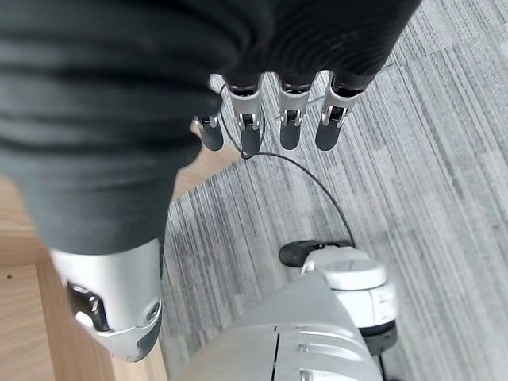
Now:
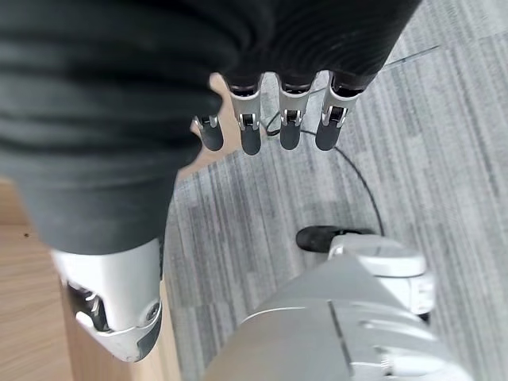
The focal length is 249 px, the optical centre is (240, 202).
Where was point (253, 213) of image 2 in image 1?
[236, 233]
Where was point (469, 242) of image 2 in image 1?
[442, 245]
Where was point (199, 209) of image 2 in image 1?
[183, 235]
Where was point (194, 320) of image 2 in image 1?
[186, 348]
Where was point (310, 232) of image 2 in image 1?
[292, 247]
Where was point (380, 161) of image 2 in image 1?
[350, 174]
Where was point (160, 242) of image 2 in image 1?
on the gripper
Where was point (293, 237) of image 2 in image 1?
[276, 255]
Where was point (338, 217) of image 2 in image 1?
[317, 230]
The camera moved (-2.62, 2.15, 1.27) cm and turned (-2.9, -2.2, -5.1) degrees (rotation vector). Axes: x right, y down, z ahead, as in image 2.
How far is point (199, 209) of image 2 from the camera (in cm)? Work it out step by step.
Match in image 1: (183, 235)
Lens distortion: small
Without the rotation = (183, 235) rotated by (2.9, 2.2, 5.1) degrees = (191, 217)
Disparity in x = 191 - 199 = -8 px, too small to triangulate
Estimated depth: about 73.4 cm
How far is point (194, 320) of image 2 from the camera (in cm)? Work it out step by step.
Match in image 1: (186, 348)
Lens distortion: small
Without the rotation = (186, 348) rotated by (2.9, 2.2, 5.1) degrees = (186, 326)
Disparity in x = 186 - 194 = -8 px, too small to triangulate
Estimated depth: about 71.7 cm
